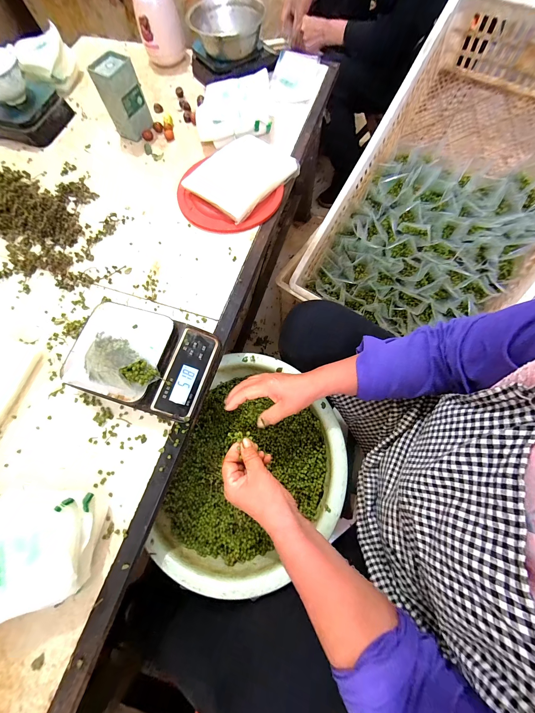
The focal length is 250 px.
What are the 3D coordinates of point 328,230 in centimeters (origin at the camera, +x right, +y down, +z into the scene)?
(15.4, -31.7, 64.1)

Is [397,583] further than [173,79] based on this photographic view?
No

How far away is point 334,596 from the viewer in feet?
0.886

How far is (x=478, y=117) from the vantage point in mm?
621

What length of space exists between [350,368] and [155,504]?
13.85 inches

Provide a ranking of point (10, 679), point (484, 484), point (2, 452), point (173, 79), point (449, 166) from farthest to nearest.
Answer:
point (173, 79), point (449, 166), point (2, 452), point (10, 679), point (484, 484)

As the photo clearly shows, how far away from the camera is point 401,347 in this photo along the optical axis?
384mm

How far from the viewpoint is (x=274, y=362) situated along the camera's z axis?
0.501 m

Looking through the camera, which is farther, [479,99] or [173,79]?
[173,79]

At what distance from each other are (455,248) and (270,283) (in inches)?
24.07

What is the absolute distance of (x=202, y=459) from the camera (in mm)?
501

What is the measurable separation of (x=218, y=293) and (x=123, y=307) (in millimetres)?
164

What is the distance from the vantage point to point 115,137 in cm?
65.1

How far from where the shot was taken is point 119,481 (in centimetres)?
38.8

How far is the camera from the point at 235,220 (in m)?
0.522

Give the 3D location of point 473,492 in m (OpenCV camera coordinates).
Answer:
(0.183, 0.121, 0.225)

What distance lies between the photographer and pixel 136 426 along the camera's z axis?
1.346ft

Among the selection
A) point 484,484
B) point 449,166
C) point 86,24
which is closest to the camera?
point 484,484

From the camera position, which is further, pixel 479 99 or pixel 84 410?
pixel 479 99

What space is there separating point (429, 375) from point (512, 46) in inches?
28.97

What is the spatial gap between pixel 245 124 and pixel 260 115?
0.194ft

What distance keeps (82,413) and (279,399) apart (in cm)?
32.8

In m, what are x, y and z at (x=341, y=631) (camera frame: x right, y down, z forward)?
(0.075, 0.278, 0.257)
